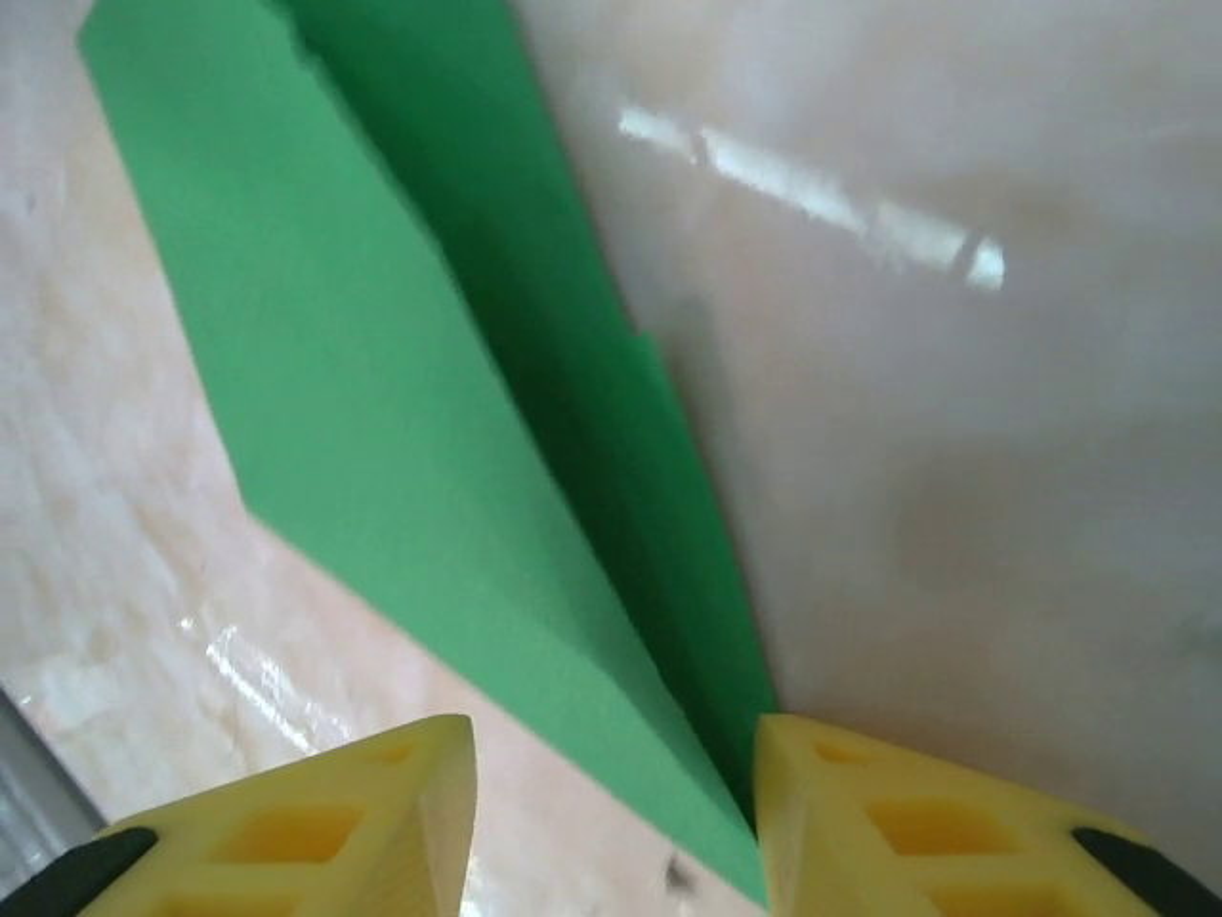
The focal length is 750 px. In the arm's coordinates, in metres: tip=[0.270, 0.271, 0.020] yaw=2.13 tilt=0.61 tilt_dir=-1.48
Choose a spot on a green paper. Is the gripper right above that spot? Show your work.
Green paper: pixel (379, 444)
Where the gripper would land: (654, 716)
Gap right in the image ≈ -0.050 m
Gap up in the image ≈ 0.034 m
Image right, in the arm's axes = (cos(yaw), sin(yaw)) = (cos(2.13), sin(2.13)) = (-0.531, 0.848)
Image up, in the arm's axes = (-sin(yaw), cos(yaw)) = (-0.848, -0.531)
Move = gap right × image right + gap up × image up = -0.050 × (-0.531, 0.848) + 0.034 × (-0.848, -0.531) = (-0.002, -0.060) m
New position = tip + move = (0.270, 0.271) + (-0.002, -0.060) = (0.268, 0.211) m
Distance to move = √((-0.002)² + (-0.060)²) = 0.060 m
Lined up (within 0.02 m)? 0.060 ≥ 0.02, so no
